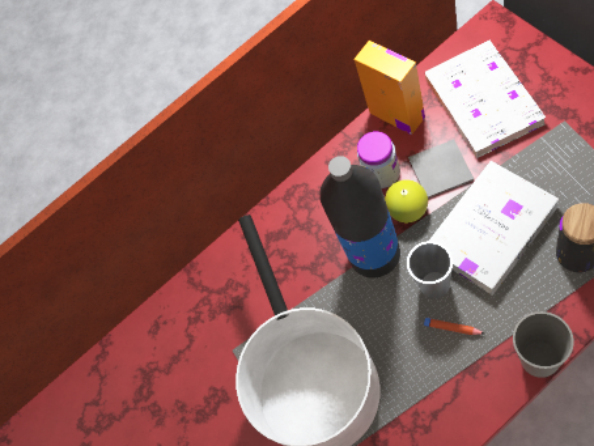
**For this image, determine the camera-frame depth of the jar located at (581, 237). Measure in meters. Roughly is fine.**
approximately 1.1 metres

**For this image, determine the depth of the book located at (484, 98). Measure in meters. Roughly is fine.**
approximately 1.3 metres

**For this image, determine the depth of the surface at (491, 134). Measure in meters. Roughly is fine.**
approximately 1.3 metres

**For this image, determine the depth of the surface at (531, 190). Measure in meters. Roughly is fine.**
approximately 1.2 metres

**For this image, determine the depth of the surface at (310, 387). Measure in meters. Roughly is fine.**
approximately 1.2 metres

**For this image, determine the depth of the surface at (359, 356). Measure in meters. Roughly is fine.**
approximately 1.2 metres

